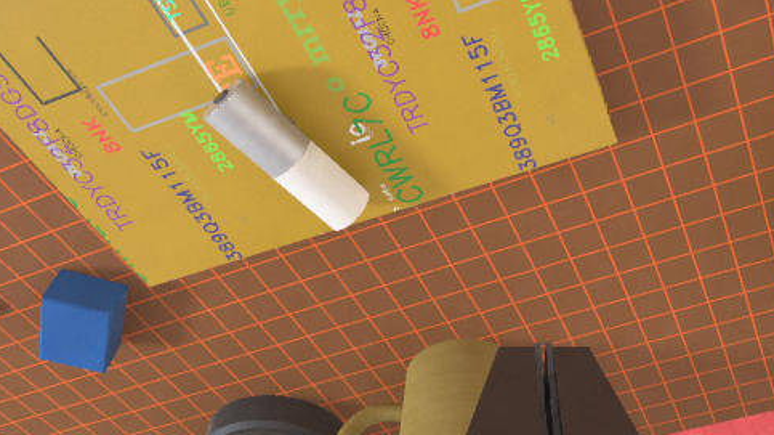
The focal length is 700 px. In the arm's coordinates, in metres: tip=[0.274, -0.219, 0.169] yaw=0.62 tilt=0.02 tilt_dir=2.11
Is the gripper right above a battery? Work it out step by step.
Battery: at (286, 154)
Going straight down, the gripper lands at: (515, 36)
Error right in the picture ≈ -0.088 m
Error up in the picture ≈ -0.039 m
Picture right, in the arm's axes = (cos(yaw), sin(yaw)) = (cos(0.62), sin(0.62)) = (0.814, 0.581)
Picture up, in the arm's axes = (-sin(yaw), cos(yaw)) = (-0.581, 0.814)
Move = error right × picture right + error up × picture up = -0.088 × (0.814, 0.581) + (-0.039) × (-0.581, 0.814) = (-0.049, -0.083) m
Target = tip + move = (0.274, -0.219) + (-0.049, -0.083) = (0.225, -0.302) m
Length of the move = √((-0.049)² + (-0.083)²) = 0.096 m
Lined up (within 0.02 m)? 0.096 ≥ 0.02, so no
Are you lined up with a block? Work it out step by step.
Block: at (82, 320)
Going straight down, the gripper lands at: (515, 36)
Error right in the picture ≈ -0.216 m
Error up in the picture ≈ -0.154 m
Picture right, in the arm's axes = (cos(yaw), sin(yaw)) = (cos(0.62), sin(0.62)) = (0.814, 0.581)
Picture up, in the arm's axes = (-sin(yaw), cos(yaw)) = (-0.581, 0.814)
Move = error right × picture right + error up × picture up = -0.216 × (0.814, 0.581) + (-0.154) × (-0.581, 0.814) = (-0.086, -0.251) m
Target = tip + move = (0.274, -0.219) + (-0.086, -0.251) = (0.188, -0.470) m
Length of the move = √((-0.086)² + (-0.251)²) = 0.265 m
Lined up (within 0.02 m)? 0.265 ≥ 0.02, so no
